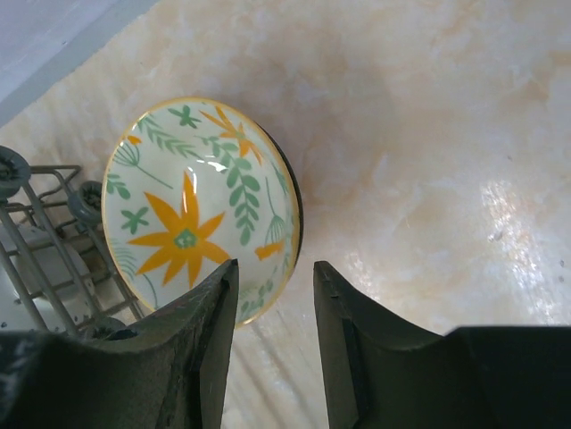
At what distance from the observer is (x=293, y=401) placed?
256mm

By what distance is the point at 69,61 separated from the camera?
284 millimetres

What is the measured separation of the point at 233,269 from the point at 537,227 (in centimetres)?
16.3

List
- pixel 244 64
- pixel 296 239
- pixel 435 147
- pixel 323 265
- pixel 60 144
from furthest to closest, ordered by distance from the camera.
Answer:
pixel 60 144 → pixel 244 64 → pixel 435 147 → pixel 296 239 → pixel 323 265

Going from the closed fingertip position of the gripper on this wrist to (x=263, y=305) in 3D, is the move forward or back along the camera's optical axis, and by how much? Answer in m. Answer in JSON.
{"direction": "forward", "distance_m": 0.022}

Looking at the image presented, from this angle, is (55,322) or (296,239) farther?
(55,322)

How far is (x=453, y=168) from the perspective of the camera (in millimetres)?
193

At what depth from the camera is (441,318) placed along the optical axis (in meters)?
0.209

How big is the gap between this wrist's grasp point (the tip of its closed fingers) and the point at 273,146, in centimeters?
5.4

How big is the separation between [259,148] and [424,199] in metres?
0.099

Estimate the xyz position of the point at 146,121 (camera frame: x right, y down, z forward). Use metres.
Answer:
(-0.073, -0.050, 0.182)

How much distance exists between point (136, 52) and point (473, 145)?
236mm

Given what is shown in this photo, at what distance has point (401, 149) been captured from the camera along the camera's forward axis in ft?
0.661

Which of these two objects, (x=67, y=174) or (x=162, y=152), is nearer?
(x=162, y=152)

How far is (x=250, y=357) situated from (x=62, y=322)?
12.8 cm

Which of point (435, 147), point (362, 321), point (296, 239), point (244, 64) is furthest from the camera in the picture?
point (244, 64)

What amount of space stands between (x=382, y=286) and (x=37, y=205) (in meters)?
0.235

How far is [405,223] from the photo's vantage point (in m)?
0.207

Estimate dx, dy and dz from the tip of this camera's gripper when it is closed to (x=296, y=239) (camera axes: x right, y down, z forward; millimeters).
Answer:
(9, -10, 13)

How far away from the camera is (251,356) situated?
0.263m

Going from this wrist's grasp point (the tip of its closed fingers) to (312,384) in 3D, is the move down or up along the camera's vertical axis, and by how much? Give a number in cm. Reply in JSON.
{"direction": "down", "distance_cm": 9.9}

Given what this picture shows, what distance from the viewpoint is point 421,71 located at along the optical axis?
0.625 feet

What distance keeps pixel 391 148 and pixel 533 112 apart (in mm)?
71

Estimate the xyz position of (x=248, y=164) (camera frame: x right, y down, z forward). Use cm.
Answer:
(-2.2, -3.1, 20.8)

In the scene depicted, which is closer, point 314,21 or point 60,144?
point 314,21

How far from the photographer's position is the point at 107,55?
0.866 ft

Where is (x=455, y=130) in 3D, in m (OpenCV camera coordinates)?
(0.093, -0.047, 0.190)
